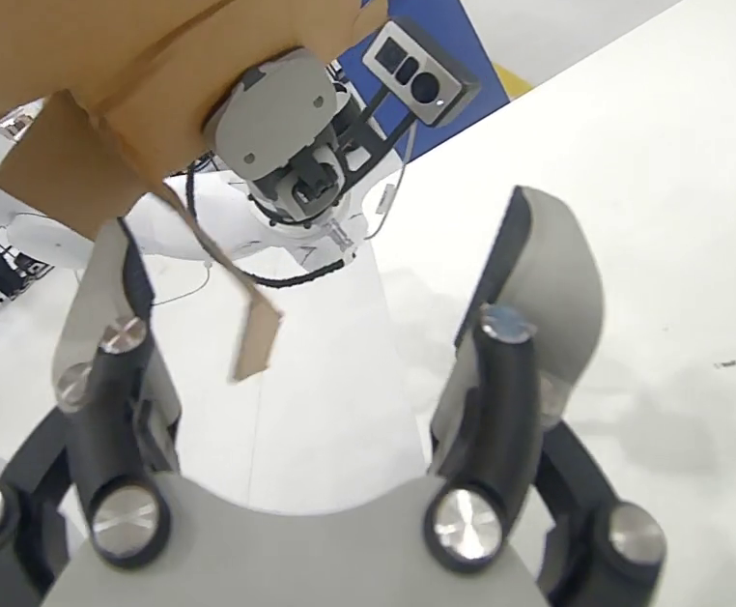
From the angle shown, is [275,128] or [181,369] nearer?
[275,128]

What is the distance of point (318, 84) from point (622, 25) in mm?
2495

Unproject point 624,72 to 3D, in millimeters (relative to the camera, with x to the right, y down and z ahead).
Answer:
(335, -296, 600)

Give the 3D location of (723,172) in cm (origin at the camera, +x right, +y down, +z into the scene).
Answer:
(30.9, -11.4, 42.8)

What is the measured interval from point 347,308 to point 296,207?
1.527 metres

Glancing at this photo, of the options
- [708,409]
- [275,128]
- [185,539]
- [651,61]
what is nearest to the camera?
[185,539]

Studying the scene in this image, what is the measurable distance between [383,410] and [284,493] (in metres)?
0.342

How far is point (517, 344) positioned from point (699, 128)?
0.523m

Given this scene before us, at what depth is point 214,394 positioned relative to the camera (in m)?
1.724

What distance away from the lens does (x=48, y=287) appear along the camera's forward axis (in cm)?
406.2

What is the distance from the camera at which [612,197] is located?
473 mm

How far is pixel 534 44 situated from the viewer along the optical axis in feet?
7.788

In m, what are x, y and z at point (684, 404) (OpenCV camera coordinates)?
(0.198, 0.060, 0.335)

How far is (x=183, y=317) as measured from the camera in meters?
2.249

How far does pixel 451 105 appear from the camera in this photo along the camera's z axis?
0.259 m

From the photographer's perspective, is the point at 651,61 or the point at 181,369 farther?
the point at 181,369

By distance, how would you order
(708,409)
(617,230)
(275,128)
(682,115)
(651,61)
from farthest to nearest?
(651,61) → (682,115) → (617,230) → (708,409) → (275,128)

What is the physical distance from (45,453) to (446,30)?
1575 millimetres

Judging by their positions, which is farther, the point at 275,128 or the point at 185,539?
the point at 275,128

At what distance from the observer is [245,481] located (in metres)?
1.393

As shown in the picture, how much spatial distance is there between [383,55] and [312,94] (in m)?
0.114

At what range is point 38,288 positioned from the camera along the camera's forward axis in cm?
422.1

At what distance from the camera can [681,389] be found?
34.1 cm
